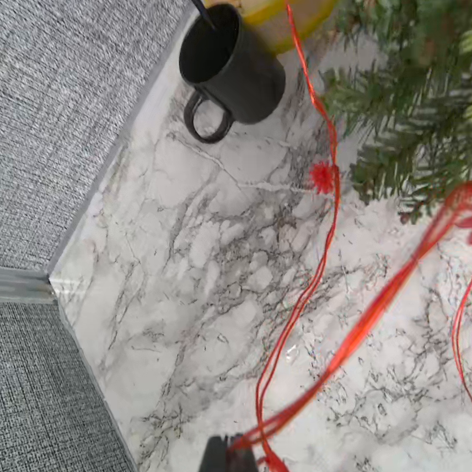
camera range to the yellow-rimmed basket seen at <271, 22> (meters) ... 0.390
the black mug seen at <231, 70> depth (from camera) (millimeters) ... 355
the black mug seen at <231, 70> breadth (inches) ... 3.5
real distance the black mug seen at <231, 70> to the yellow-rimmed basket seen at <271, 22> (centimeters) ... 8.4
